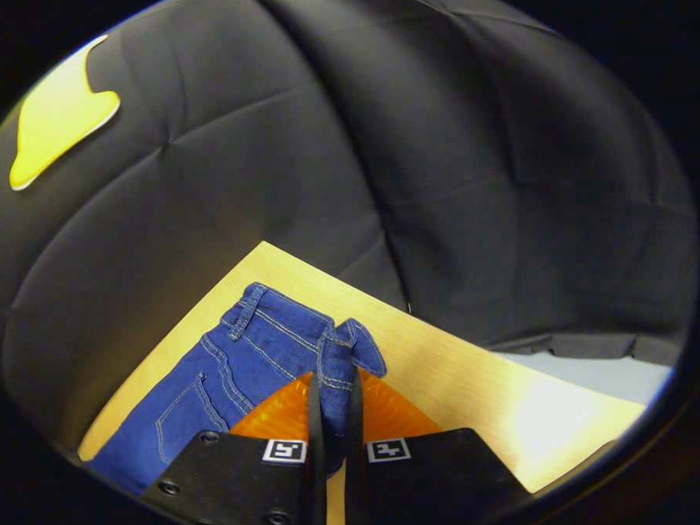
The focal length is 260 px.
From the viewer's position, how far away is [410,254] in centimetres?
63.4

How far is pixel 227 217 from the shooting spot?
33.5 centimetres

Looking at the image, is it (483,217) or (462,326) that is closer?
(483,217)

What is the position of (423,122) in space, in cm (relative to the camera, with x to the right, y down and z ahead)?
(14.3, -29.7, 38.5)

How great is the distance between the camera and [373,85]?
1.150 ft

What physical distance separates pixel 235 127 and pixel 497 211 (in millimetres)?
517

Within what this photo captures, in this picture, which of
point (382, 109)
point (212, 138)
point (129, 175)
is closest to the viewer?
point (129, 175)

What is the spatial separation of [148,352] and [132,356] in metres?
0.032

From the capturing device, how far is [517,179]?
0.385m

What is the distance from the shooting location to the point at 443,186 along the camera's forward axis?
0.474 m

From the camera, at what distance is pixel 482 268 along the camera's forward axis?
0.559m

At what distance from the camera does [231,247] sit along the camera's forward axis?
1.168 ft

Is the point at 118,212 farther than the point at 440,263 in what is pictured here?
No

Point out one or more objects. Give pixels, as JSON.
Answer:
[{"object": "jeans", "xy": [218, 377]}]

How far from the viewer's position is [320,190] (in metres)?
0.473

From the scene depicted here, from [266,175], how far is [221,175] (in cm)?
8.0

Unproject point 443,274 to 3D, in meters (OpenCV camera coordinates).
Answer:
(0.244, 0.035, 0.619)

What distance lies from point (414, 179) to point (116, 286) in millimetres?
564
